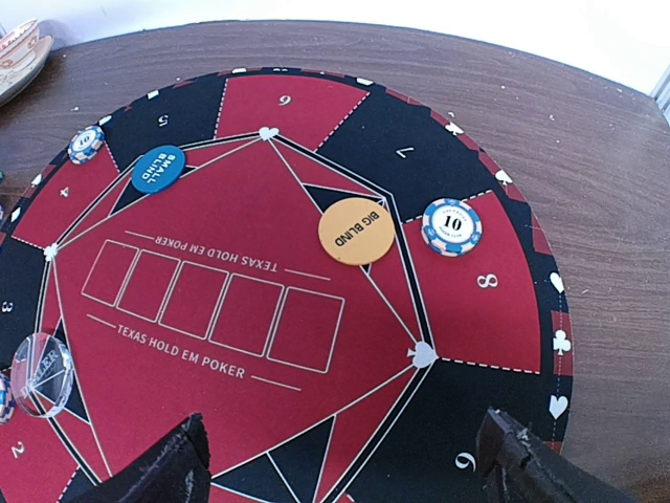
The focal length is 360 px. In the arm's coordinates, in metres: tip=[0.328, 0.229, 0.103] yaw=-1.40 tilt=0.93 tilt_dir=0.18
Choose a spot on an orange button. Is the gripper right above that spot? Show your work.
Orange button: at (358, 232)
Going straight down, the gripper lands at: (348, 436)
Gap right in the image ~ 0.009 m
Gap up in the image ~ 0.123 m
Image right, in the arm's axes = (cos(yaw), sin(yaw)) = (cos(-1.40), sin(-1.40)) = (0.170, -0.985)
Image up, in the arm's axes = (-sin(yaw), cos(yaw)) = (0.985, 0.170)
Move = gap right * image right + gap up * image up = 0.009 * (0.170, -0.985) + 0.123 * (0.985, 0.170) = (0.123, 0.012) m
Goal = tip + move = (0.328, 0.229) + (0.123, 0.012) = (0.451, 0.241) m
Length of the move = sqrt(0.123**2 + 0.012**2) = 0.124 m
Lined up (within 0.02 m)? 0.124 >= 0.02, so no
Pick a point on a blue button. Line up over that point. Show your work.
Blue button: at (158, 168)
Going straight down, the gripper lands at: (348, 436)
Gap right in the image ~ -0.149 m
Gap up in the image ~ 0.186 m
Image right, in the arm's axes = (cos(yaw), sin(yaw)) = (cos(-1.40), sin(-1.40)) = (0.170, -0.985)
Image up, in the arm's axes = (-sin(yaw), cos(yaw)) = (0.985, 0.170)
Move = gap right * image right + gap up * image up = -0.149 * (0.170, -0.985) + 0.186 * (0.985, 0.170) = (0.158, 0.178) m
Goal = tip + move = (0.328, 0.229) + (0.158, 0.178) = (0.486, 0.407) m
Length of the move = sqrt(0.158**2 + 0.178**2) = 0.238 m
Lined up before the move (within 0.02 m)? 0.238 >= 0.02, so no
